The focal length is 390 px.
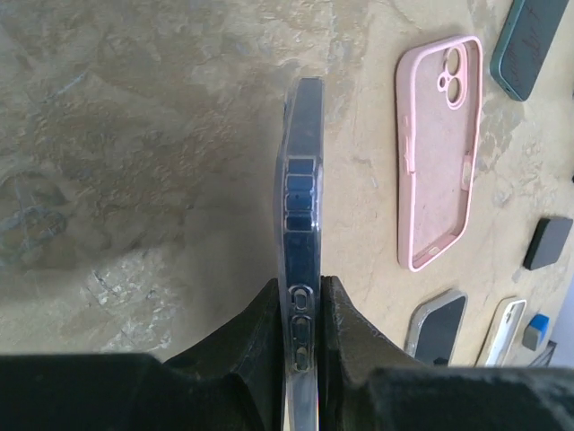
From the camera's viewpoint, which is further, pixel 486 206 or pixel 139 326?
pixel 486 206

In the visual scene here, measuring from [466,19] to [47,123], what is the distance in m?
0.237

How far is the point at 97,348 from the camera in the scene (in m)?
0.155

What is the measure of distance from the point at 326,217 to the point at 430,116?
9.5cm

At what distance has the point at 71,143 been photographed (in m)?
0.128

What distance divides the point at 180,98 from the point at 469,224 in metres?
0.276

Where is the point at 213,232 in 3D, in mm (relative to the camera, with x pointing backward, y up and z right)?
(-170, -7, -31)

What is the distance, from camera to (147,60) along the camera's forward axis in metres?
0.134

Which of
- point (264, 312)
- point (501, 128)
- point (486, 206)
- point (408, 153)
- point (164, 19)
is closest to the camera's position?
point (264, 312)

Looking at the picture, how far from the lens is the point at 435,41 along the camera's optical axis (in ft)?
0.729

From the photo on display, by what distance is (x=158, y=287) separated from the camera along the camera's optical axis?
163 millimetres

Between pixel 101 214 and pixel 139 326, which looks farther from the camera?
pixel 139 326

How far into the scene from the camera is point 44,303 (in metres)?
0.139

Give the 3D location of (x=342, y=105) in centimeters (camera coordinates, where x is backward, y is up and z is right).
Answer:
(-19.2, 5.5, 2.8)

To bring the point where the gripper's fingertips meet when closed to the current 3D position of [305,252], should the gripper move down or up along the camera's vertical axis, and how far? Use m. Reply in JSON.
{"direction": "up", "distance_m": 0.018}

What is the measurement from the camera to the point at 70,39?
0.120 m

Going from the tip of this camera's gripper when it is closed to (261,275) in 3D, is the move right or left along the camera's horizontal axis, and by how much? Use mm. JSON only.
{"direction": "left", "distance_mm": 20}

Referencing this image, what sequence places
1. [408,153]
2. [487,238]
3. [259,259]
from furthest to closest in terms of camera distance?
[487,238]
[408,153]
[259,259]

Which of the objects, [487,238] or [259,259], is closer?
[259,259]

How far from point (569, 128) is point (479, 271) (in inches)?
8.49

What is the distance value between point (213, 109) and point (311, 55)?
5.3cm

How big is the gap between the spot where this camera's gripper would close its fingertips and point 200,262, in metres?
0.051

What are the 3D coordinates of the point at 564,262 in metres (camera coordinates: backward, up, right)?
(-0.618, -0.082, 0.482)

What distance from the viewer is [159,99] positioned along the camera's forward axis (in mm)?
140

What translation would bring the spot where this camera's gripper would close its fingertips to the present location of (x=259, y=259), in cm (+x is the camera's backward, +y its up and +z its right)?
(-4.3, 0.5, -2.1)

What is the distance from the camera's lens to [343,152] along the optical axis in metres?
0.204

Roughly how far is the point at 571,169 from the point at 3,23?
58.1cm
